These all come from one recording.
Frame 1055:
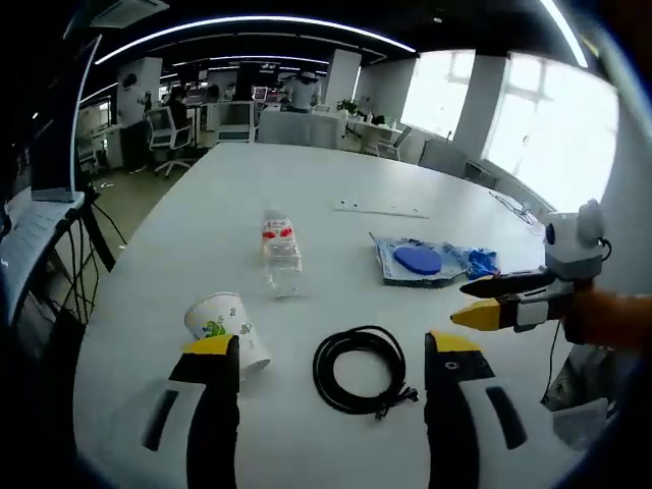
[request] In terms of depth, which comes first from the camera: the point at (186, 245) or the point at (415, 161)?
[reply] The point at (186, 245).
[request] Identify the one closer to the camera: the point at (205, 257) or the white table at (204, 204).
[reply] The point at (205, 257).
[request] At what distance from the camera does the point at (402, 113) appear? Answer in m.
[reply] Around 3.884 m.
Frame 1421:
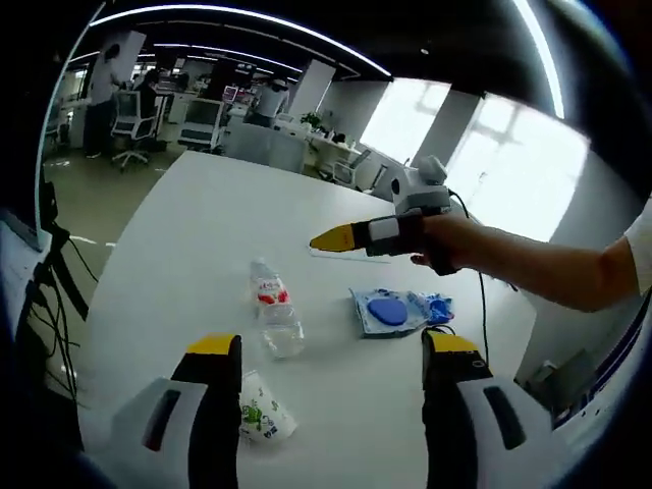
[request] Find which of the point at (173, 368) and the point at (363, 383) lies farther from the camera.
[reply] The point at (363, 383).
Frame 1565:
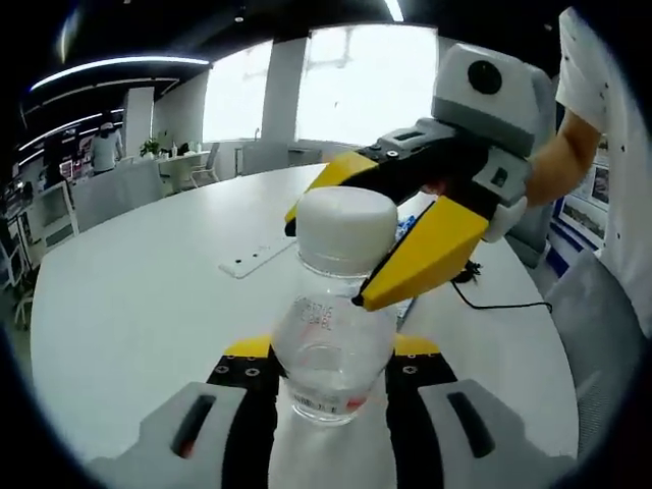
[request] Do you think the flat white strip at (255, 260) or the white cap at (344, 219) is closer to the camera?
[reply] The white cap.
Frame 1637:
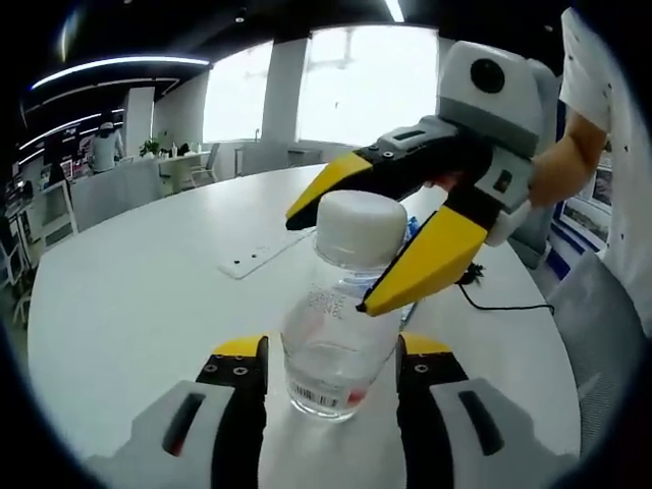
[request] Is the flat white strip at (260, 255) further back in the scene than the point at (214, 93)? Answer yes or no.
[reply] No.
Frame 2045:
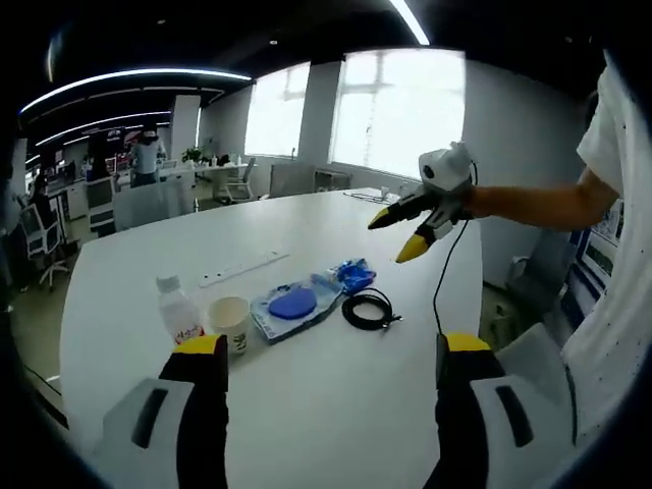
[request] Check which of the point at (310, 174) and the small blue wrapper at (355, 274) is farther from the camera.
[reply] The point at (310, 174).
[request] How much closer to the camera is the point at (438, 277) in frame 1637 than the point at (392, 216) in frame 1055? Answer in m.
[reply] 0.474 m.
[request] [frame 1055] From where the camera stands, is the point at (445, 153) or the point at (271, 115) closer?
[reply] The point at (271, 115).
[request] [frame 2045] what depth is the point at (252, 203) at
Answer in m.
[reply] Around 1.143 m.
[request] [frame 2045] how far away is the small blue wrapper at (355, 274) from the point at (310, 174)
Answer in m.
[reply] Around 1.869 m.
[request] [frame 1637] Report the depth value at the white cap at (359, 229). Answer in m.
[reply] Around 0.065 m.
